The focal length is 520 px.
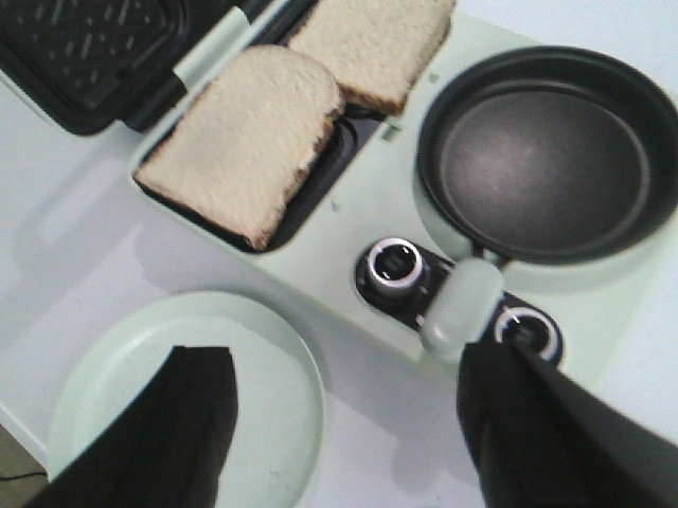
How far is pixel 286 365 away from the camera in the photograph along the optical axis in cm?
36.8

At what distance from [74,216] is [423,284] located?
310 millimetres

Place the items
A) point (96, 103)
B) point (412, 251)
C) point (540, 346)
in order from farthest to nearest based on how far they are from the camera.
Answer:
point (96, 103) → point (412, 251) → point (540, 346)

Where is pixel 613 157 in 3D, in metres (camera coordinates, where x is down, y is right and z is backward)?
(-0.057, 0.187, -0.354)

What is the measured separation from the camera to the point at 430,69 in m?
0.393

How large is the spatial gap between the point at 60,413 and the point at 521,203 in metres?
0.340

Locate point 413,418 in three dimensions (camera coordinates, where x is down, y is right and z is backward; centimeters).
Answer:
(11.9, 5.3, -35.3)

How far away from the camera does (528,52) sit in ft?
1.211

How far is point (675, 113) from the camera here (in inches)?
13.16

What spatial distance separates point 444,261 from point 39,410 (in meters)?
0.310

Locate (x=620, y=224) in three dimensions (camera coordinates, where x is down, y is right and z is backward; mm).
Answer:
(-11, 179, -331)

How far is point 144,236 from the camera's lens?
1.423 feet

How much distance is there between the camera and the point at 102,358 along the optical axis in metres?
0.378

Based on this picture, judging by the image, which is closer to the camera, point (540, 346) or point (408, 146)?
point (540, 346)

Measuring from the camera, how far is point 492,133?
36.9 centimetres

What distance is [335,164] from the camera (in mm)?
369

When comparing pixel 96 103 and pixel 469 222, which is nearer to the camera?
pixel 469 222

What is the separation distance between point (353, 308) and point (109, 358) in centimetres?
18.9

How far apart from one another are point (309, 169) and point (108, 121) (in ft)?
0.474

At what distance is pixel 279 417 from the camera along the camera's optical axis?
1.167ft

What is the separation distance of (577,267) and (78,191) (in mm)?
403

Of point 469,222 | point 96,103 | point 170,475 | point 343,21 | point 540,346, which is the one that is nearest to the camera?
point 170,475

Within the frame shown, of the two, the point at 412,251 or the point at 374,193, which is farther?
the point at 374,193
